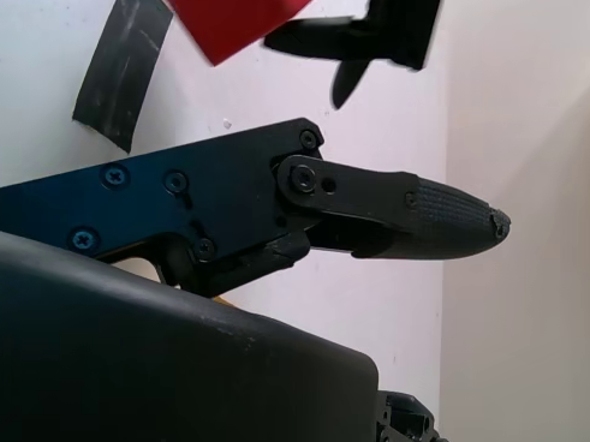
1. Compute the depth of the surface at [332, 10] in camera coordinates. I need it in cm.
The depth is 42.4 cm.
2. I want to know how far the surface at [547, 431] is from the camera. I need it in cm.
Somewhere near 59.9 cm.
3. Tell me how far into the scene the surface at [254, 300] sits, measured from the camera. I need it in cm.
Somewhere near 29.6 cm.
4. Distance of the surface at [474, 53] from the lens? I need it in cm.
Looks like 86.9 cm.
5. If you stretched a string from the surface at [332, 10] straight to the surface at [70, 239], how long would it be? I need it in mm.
Around 403 mm.
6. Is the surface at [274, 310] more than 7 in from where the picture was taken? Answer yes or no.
yes
